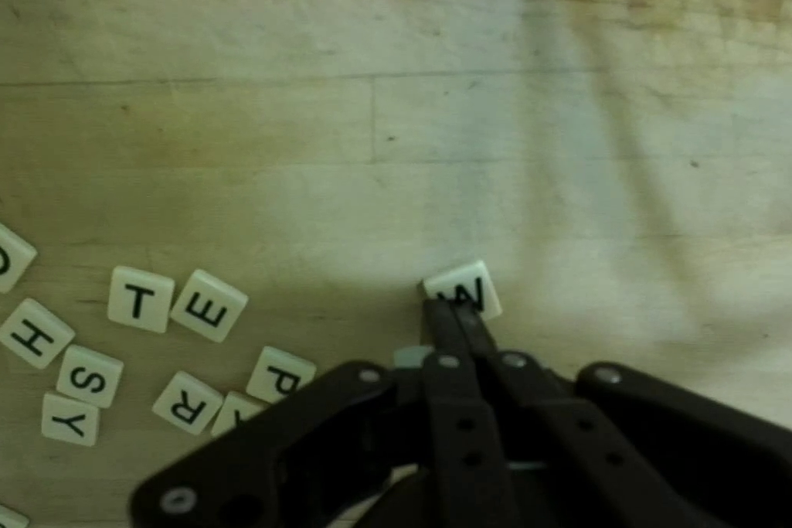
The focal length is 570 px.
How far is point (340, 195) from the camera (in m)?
0.164
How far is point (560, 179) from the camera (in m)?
0.159
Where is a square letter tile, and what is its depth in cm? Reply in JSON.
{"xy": [209, 306], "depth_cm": 17.9}
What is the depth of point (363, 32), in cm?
14.6
